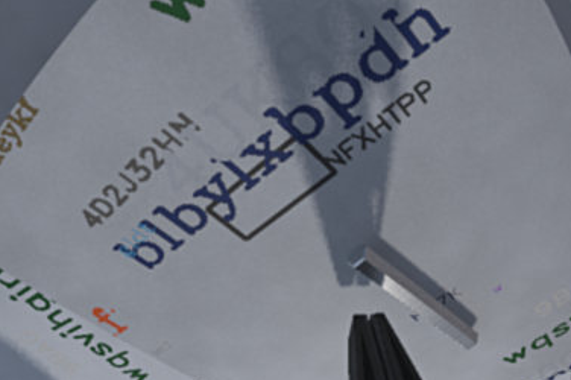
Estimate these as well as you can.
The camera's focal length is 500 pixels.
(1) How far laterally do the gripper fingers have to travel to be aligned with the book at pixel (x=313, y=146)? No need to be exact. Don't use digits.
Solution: two centimetres to the left
